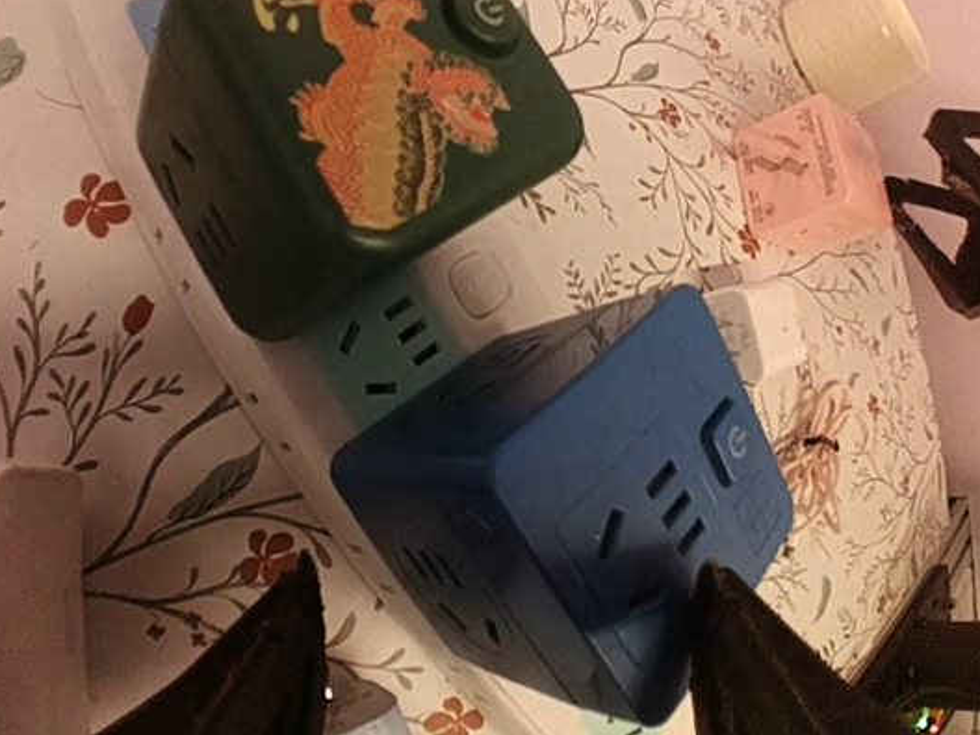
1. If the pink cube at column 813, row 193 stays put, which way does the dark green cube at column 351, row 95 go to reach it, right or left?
right
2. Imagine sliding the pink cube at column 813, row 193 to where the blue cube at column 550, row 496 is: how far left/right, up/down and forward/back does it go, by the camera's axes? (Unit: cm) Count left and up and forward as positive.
[+13.9, -7.1, -18.9]
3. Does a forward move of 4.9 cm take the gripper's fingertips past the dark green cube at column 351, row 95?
yes
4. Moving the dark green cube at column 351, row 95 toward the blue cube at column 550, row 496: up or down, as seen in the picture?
down
